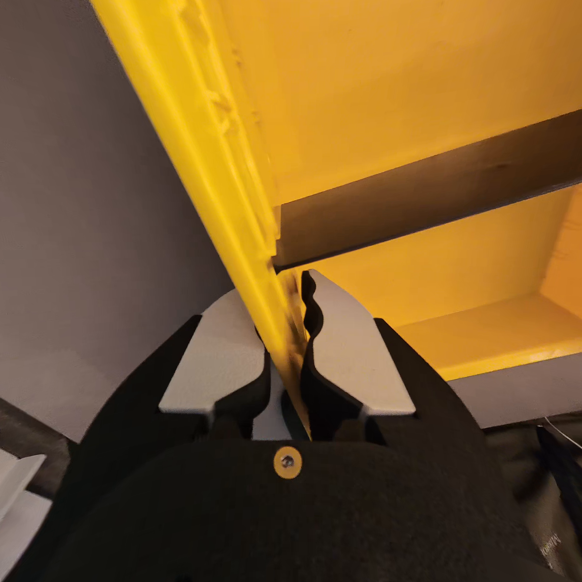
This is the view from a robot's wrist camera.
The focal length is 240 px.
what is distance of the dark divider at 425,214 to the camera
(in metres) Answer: 0.099
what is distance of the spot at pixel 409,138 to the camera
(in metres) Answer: 0.137
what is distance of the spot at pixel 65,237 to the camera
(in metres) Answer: 0.156
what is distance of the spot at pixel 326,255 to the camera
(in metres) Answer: 0.095
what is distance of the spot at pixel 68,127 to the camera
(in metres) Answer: 0.125
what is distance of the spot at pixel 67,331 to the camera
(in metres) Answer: 0.197
